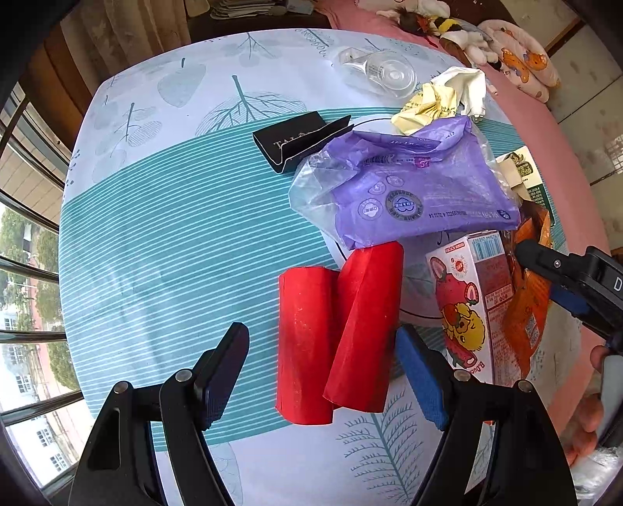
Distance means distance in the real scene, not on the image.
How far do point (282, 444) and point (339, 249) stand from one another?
0.139 m

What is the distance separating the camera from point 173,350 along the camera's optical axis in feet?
0.410

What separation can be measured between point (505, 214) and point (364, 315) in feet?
0.400

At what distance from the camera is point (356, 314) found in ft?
0.354

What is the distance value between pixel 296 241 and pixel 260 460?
15.5 centimetres

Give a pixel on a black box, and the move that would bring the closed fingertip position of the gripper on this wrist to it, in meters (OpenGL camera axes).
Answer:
(300, 140), offset (-0.014, 0.116, -0.009)

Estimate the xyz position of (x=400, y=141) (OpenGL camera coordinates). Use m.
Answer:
(0.048, 0.078, -0.128)

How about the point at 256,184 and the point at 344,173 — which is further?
the point at 256,184

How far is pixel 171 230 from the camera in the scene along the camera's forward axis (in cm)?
13.9

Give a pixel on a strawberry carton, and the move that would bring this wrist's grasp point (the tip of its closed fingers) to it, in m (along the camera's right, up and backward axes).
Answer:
[471, 304], offset (0.092, 0.012, 0.006)

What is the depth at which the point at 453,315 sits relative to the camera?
14.4 centimetres

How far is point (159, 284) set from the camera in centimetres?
13.1

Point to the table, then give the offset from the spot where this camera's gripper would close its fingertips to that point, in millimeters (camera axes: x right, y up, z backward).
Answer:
(164, 241), offset (-107, 52, -6)

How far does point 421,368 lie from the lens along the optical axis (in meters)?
0.081

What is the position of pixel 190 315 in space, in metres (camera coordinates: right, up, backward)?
(-0.083, -0.031, -0.132)

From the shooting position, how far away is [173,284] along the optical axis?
133 millimetres

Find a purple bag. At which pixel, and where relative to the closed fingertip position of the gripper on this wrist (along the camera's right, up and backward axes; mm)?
(409, 187), offset (51, 80, 4)

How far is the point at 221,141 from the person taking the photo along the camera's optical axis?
158 mm

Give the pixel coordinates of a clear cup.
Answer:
(386, 74)

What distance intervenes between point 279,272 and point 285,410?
3.26 inches

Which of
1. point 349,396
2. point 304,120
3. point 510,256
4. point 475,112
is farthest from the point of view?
point 475,112

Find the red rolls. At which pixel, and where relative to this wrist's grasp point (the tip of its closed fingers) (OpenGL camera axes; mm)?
[335, 331], offset (7, 2, 13)
